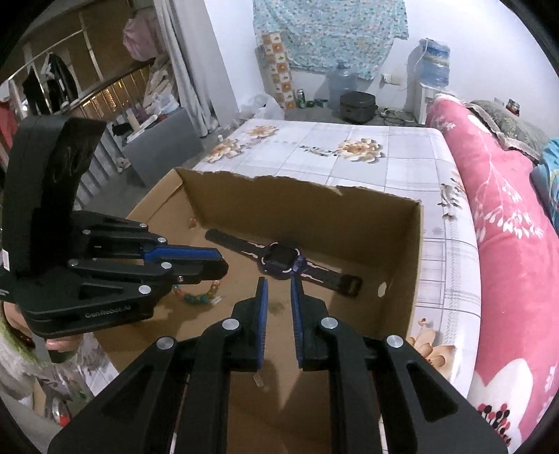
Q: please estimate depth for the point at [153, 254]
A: The point at [153, 254] has a depth from the camera of 5.1 inches.
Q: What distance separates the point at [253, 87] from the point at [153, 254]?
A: A string stretched from the point at [253, 87] to the point at [153, 254] would measure 79.2 inches.
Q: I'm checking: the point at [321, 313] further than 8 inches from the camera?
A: no
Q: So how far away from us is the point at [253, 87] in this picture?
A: The camera is separated from the point at [253, 87] by 64.4 inches.
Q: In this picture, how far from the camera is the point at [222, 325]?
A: Measured from the camera, the point at [222, 325] is 3.0 inches away.
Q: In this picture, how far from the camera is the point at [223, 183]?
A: From the look of it, the point at [223, 183] is 9.5 inches from the camera.
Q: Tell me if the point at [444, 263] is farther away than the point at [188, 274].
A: yes
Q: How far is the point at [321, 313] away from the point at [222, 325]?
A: Measured in 3D, the distance from the point at [321, 313] to the point at [222, 325] is 1.7 inches.
